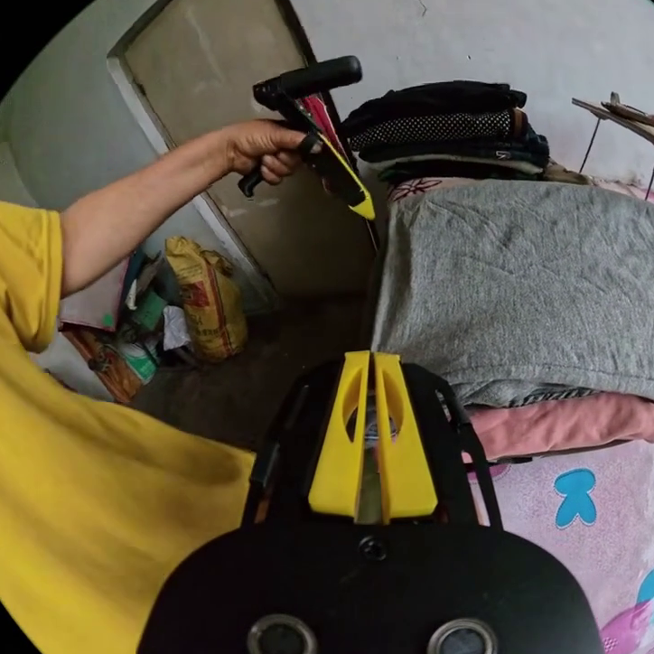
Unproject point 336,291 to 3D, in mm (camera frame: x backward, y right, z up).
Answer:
(-1440, 51, 203)

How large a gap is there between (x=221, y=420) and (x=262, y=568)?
4.591ft

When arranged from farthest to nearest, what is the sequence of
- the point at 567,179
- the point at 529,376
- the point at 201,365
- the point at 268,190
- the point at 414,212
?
the point at 201,365 > the point at 268,190 > the point at 567,179 > the point at 414,212 > the point at 529,376

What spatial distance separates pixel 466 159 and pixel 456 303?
463 mm

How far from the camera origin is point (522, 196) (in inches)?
8.49

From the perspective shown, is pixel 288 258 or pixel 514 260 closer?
pixel 514 260

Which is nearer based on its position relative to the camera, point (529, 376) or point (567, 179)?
point (529, 376)

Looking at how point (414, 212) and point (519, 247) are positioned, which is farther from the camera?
point (414, 212)

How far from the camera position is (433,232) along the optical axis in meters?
0.237

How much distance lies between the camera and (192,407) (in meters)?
1.368

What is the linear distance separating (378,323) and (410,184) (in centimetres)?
46.7

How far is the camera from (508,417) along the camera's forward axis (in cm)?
16.6

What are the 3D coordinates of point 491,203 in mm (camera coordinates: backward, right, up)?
(-227, 176, 144)

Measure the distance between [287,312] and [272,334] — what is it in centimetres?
16.9

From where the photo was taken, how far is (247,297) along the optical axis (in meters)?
1.521

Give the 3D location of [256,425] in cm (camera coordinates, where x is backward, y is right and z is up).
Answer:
(-116.4, -35.7, -46.5)

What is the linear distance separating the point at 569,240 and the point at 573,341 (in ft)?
0.385

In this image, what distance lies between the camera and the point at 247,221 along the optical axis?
4.022ft

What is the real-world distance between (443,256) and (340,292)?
122.6cm

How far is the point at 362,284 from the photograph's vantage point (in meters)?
1.343

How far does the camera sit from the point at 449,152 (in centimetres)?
43.8

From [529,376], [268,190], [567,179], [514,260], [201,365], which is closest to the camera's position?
[529,376]

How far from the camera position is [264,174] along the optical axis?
0.276 m
